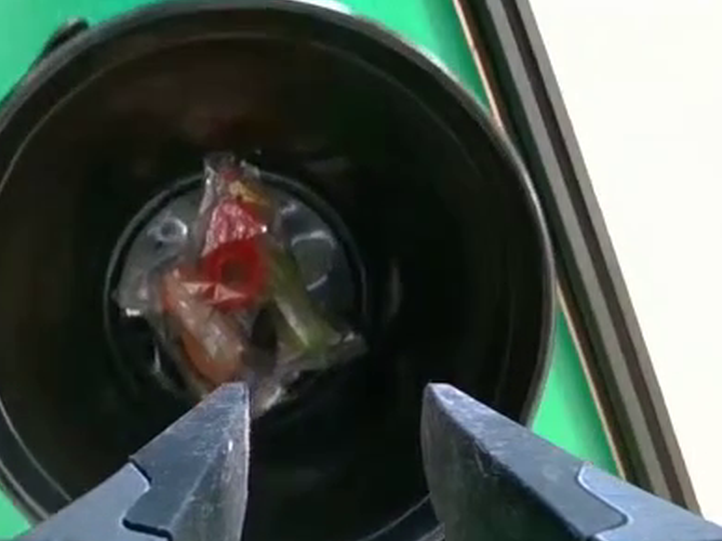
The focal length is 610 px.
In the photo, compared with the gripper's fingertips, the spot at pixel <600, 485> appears lower.
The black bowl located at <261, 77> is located 4.3 in from the end effector's fingertips.
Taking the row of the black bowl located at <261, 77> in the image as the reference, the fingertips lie below it.
